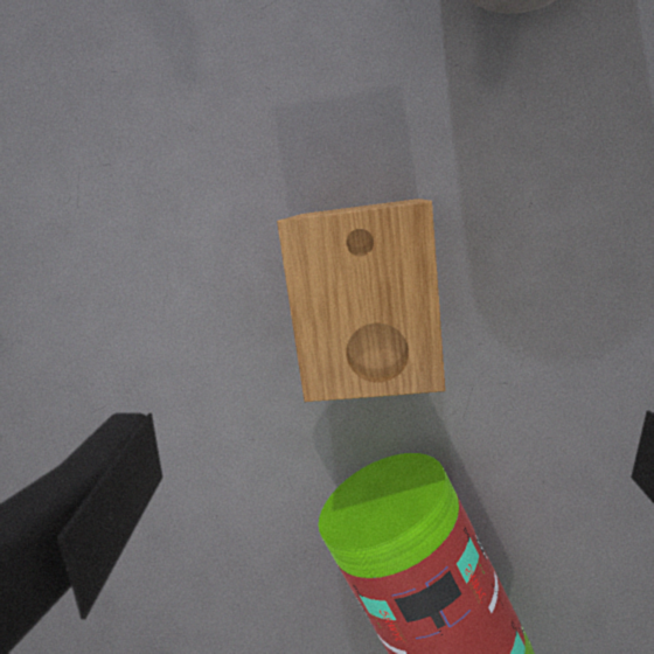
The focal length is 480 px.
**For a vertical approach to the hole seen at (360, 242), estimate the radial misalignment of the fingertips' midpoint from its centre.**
4 centimetres

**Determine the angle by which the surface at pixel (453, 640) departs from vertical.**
76 deg

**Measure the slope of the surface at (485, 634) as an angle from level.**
38 deg

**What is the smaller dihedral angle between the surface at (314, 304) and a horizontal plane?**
0 deg

